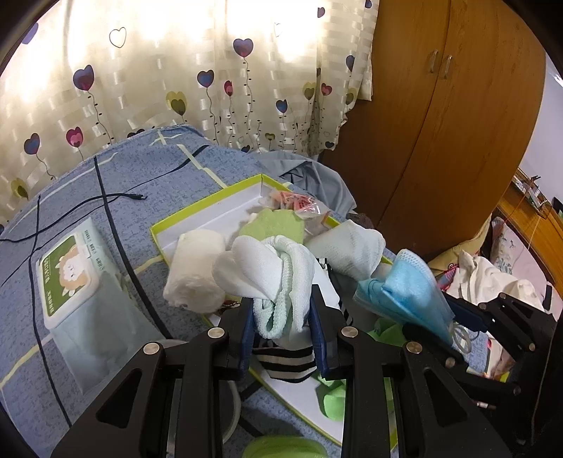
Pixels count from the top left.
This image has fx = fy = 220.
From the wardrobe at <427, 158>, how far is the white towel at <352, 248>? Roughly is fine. Approximately 0.74 meters.
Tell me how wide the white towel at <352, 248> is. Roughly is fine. Approximately 0.06 meters.
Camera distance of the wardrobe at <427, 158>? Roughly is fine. Approximately 0.63 meters.
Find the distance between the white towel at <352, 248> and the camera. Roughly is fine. Approximately 0.17 meters.
